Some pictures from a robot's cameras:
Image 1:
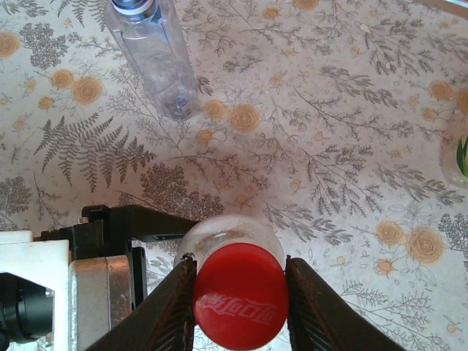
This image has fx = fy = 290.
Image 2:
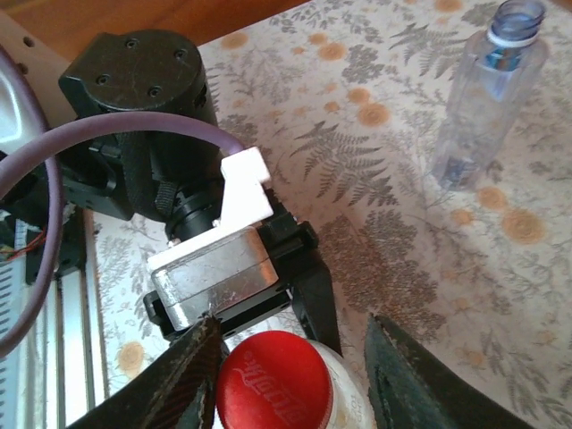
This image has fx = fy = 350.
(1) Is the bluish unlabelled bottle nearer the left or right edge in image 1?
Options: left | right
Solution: left
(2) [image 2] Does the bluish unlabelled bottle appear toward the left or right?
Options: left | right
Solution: right
